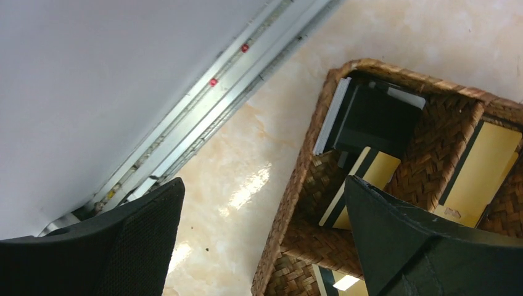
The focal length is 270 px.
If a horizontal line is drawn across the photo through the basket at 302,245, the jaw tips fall above it.
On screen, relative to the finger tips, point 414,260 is lower.
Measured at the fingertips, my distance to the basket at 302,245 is 0.098 meters.
